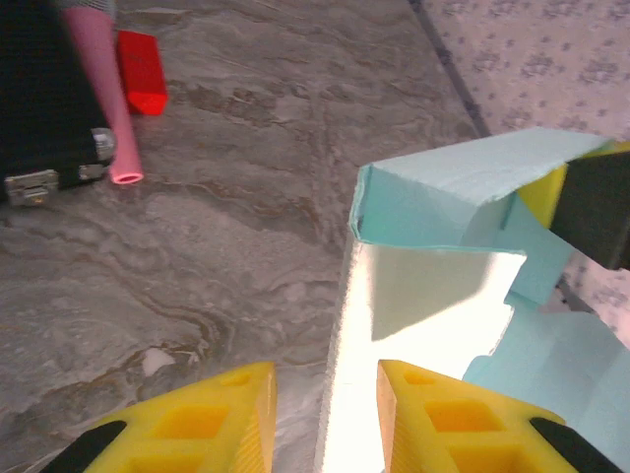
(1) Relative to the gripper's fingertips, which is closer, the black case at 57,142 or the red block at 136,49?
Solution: The black case
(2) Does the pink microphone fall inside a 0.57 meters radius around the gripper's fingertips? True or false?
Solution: True
